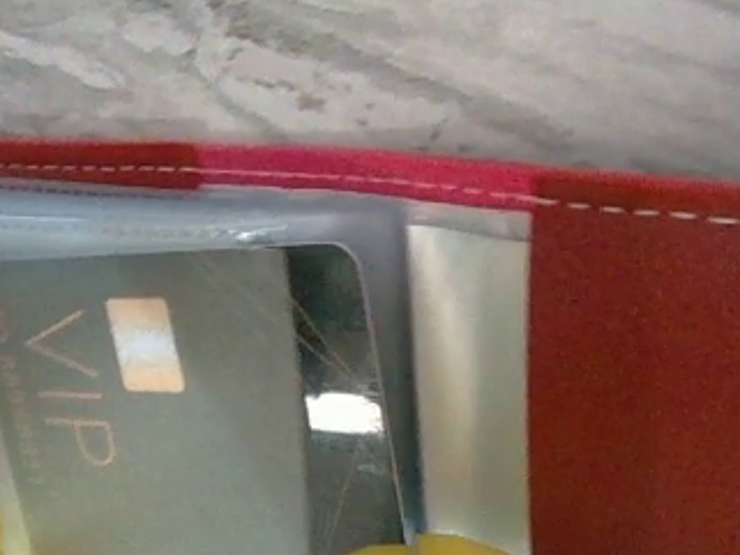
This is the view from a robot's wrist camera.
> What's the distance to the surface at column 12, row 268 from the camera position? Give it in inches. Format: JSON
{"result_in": 4}
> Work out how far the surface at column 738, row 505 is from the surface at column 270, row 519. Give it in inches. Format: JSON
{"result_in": 2}
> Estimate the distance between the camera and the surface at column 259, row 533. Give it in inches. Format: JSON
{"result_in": 4}
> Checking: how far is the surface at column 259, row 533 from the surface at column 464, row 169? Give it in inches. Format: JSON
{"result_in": 2}
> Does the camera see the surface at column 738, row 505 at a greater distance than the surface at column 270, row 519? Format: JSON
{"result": false}
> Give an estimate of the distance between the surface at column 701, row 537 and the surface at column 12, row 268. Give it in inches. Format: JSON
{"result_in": 3}
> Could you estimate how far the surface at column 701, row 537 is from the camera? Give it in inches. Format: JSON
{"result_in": 3}
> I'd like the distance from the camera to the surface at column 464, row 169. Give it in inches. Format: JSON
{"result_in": 3}
